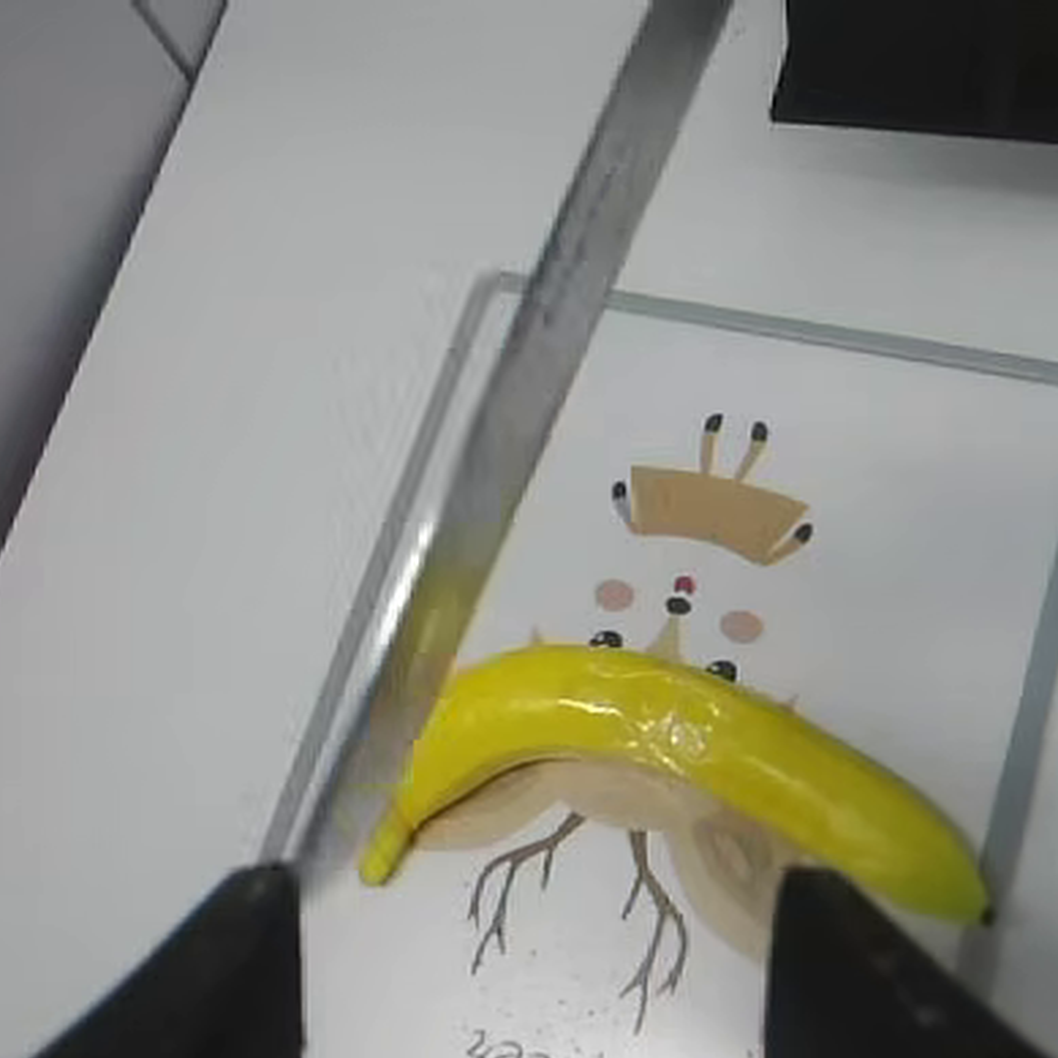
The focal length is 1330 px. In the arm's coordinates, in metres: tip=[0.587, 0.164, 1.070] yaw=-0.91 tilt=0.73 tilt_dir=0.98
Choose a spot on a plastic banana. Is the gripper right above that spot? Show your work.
Plastic banana: at (534, 705)
Spot straight below the gripper: (790, 1046)
Error right in the picture ~ -0.063 m
Error up in the picture ~ 0.091 m
Picture right, in the arm's axes = (cos(yaw), sin(yaw)) = (cos(-0.91), sin(-0.91)) = (0.614, -0.790)
Picture up, in the arm's axes = (-sin(yaw), cos(yaw)) = (0.790, 0.614)
Move = error right * picture right + error up * picture up = -0.063 * (0.614, -0.790) + 0.091 * (0.790, 0.614) = (0.033, 0.106) m
New position = tip + move = (0.587, 0.164) + (0.033, 0.106) = (0.620, 0.270) m
Length of the move = sqrt(0.033**2 + 0.106**2) = 0.111 m
Lined up (within 0.02 m)? 0.111 >= 0.02, so no
